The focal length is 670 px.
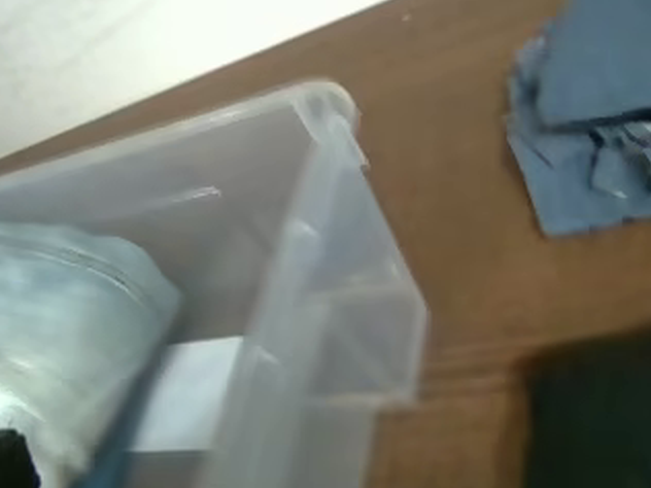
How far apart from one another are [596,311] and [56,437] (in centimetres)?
26.2

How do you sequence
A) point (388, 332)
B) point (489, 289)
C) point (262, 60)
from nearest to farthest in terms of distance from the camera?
point (388, 332) → point (489, 289) → point (262, 60)

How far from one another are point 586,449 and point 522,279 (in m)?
0.115

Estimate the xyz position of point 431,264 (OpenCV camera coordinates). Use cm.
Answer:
(6.1, 1.2, 38.1)

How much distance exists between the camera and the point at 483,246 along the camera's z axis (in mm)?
371

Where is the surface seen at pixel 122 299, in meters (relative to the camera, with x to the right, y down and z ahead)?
(-0.104, 0.029, 0.351)

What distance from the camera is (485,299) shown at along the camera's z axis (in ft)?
1.139

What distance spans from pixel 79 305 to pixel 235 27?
0.400 meters

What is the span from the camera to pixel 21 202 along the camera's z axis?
393 mm

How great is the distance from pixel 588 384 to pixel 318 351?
10.9 cm

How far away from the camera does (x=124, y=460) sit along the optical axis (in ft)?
1.242

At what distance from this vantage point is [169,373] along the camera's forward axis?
1.362ft

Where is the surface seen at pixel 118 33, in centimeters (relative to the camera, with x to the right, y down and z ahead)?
(-20.9, -21.3, 67.8)

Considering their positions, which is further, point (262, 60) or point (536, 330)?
point (262, 60)

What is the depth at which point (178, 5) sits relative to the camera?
64.4cm

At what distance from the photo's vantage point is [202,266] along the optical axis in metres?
0.400

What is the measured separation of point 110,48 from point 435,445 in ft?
1.818

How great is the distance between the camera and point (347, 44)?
0.588 m

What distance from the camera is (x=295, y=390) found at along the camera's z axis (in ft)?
0.770

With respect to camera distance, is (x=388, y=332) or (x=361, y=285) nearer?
(x=361, y=285)

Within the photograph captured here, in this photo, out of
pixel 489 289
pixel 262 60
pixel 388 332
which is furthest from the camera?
pixel 262 60

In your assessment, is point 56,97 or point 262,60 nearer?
point 262,60

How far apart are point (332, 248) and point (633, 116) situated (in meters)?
0.179
